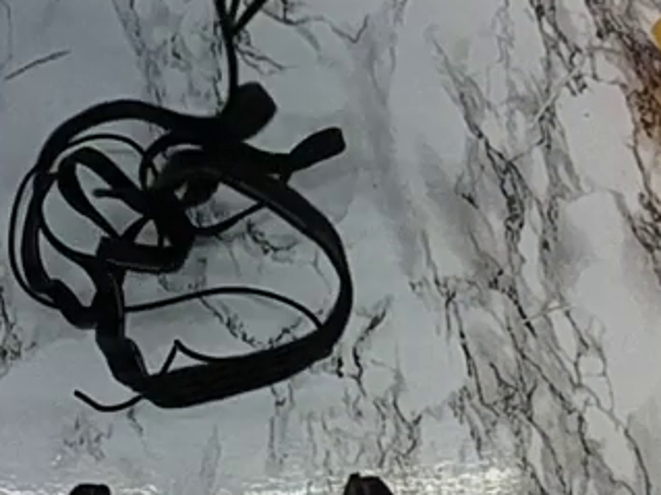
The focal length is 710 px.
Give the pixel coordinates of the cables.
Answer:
[179,233]

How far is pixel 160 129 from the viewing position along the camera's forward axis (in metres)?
0.27

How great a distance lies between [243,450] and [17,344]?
0.09m

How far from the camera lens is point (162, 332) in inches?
9.46

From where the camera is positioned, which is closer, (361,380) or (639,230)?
(361,380)

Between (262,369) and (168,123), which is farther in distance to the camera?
(168,123)

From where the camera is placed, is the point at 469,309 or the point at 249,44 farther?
the point at 249,44

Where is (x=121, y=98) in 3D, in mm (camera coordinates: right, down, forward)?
(-82, -58, 267)

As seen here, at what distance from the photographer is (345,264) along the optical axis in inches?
10.27

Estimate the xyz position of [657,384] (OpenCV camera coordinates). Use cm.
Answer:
(13.3, 5.7, 26.8)

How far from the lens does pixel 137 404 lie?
230 millimetres

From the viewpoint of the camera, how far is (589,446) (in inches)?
10.02

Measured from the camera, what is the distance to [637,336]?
10.76 inches

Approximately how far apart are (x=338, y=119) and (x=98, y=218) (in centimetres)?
10.2

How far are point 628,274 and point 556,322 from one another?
0.139ft

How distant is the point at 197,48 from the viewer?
0.920ft

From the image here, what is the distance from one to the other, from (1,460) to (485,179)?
209 mm

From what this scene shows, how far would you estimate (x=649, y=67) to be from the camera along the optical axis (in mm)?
324
